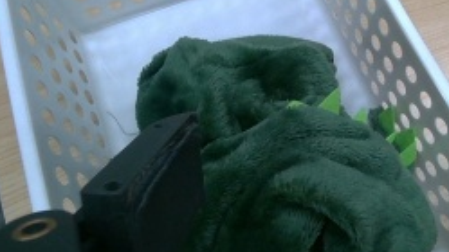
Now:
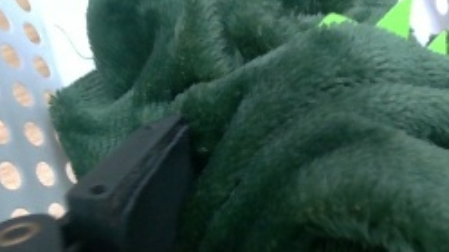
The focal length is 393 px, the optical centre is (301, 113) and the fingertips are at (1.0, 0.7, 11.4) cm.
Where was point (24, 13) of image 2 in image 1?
[90, 105]
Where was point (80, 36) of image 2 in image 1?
[125, 120]
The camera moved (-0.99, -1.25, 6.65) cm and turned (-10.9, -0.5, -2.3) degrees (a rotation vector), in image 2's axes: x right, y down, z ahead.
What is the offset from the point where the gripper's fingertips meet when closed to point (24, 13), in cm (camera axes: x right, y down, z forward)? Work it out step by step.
Match in image 1: (90, 105)
Lens distortion: small
With the camera's turn undone = (90, 105) rotated by (10.9, 0.5, 2.3) degrees = (91, 21)
Parallax in x = 91 − 24 = 67 px
Pixels from centre = 91 − 301 = -210 px
Depth = (focal length × move right − pixels from centre × move ahead) ÷ parallax = (393 × (-0.99) − (-210) × 6.65) ÷ 67 = (-389.07 − (-1396.5)) ÷ 67 = 1007.43 ÷ 67 = 15.0 cm
Right of the camera ≈ -10.7 cm
Down from the camera ≈ -3.9 cm
Offset = (right, down, depth) − fingertips = (-10.7, -3.9, 15.0) − (1.0, 0.7, 11.4) = (-11.7, -4.6, 3.6) cm
Between the fingers? no
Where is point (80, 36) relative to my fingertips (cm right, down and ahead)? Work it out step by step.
Match in image 1: (125, 120)
Lens distortion: small
With the camera's turn undone = (125, 120) rotated by (10.9, 0.5, 2.3) degrees = (128, 38)
Parallax in x = 128 − 80 = 48 px
Pixels from centre = 128 − 301 = -173 px
Depth = (focal length × move right − pixels from centre × move ahead) ÷ parallax = (393 × (-0.99) − (-173) × 6.65) ÷ 48 = (-389.07 − (-1150.45)) ÷ 48 = 761.38 ÷ 48 = 15.9 cm
Right of the camera = (x − centre x) × depth ÷ focal length = (80 − 301) × 15.9 ÷ 393 = -8.9 cm
Down from the camera = (y − centre y) × depth ÷ focal length = (36 − 113) × 15.9 ÷ 393 = -3.1 cm
Offset = (right, down, depth) − fingertips = (-8.9, -3.1, 15.9) − (1.0, 0.7, 11.4) = (-9.9, -3.8, 4.5) cm
Between the fingers? no
